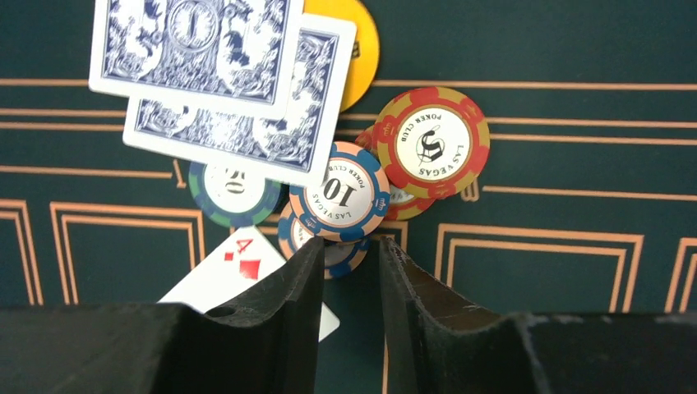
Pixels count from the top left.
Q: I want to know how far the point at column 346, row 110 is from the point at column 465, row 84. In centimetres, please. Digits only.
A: 4.7
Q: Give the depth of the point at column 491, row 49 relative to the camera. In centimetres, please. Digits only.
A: 13.1
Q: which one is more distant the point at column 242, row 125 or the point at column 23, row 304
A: point at column 23, row 304
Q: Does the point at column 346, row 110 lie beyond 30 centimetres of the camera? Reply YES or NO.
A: NO.
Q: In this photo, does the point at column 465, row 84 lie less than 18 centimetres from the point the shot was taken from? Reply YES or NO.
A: YES.
